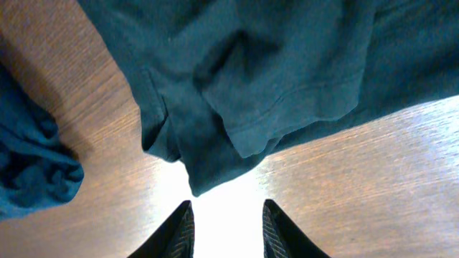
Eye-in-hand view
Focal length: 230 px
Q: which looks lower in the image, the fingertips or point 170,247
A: Point 170,247
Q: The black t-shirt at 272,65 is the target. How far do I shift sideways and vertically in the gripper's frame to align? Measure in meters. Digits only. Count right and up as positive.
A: [0.025, 0.047]
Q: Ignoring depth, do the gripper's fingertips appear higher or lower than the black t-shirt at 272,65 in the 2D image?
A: Lower
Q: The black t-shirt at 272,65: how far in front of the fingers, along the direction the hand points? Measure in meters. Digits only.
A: 0.062
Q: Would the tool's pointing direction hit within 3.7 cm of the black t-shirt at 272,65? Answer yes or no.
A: No
